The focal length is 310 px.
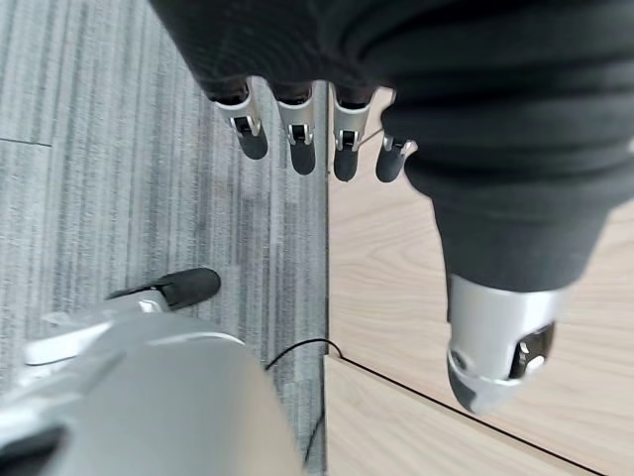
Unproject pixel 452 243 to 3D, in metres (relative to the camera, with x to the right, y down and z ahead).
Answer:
(0.029, -0.003, 0.071)

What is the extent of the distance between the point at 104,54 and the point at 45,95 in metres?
0.130

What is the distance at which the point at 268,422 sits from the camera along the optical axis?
0.157m

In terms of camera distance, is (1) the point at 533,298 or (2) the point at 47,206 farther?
(2) the point at 47,206

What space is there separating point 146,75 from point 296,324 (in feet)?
1.933

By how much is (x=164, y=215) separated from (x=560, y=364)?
2.094 feet

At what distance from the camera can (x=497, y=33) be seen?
45 mm

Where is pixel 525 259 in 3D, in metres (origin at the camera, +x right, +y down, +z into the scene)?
(0.040, 0.001, 0.061)

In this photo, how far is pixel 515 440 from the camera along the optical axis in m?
0.340

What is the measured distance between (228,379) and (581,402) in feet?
1.034

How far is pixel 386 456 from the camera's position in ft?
1.744

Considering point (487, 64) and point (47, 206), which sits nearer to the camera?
point (487, 64)

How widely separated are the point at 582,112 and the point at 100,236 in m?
0.665

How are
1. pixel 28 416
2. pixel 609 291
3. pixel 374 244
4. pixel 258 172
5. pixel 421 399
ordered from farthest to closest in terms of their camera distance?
1. pixel 258 172
2. pixel 374 244
3. pixel 421 399
4. pixel 609 291
5. pixel 28 416

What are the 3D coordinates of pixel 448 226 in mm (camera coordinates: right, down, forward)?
(28, -7, 70)

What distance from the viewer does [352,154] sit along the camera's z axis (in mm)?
176

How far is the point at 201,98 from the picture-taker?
25.54 inches

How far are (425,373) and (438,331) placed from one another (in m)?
0.070

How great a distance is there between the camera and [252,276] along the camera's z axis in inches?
26.55

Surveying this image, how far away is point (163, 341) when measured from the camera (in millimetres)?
177

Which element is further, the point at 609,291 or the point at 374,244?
the point at 374,244

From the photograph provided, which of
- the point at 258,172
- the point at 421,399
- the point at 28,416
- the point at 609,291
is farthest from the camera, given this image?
the point at 258,172

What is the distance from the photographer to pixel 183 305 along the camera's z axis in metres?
0.583
